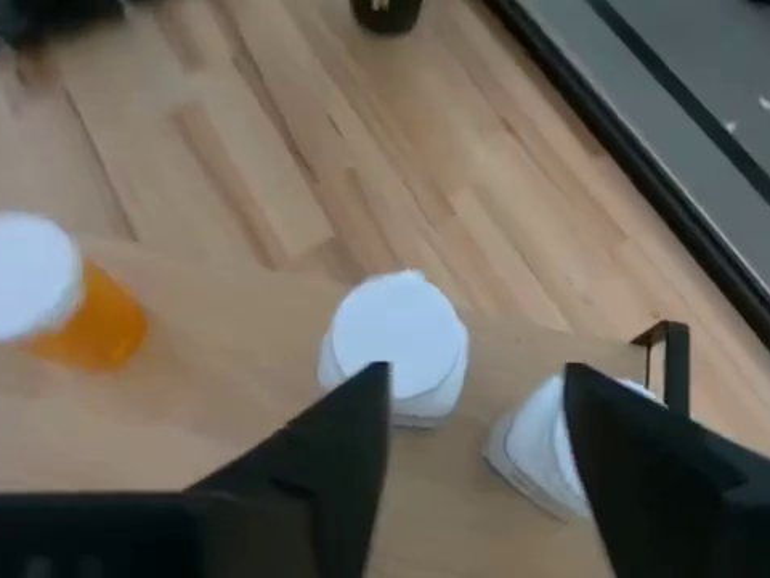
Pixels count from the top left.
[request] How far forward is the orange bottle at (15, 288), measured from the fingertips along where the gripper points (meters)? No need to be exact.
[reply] 0.06 meters
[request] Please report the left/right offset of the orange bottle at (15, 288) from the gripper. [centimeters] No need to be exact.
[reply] Left by 15 centimeters
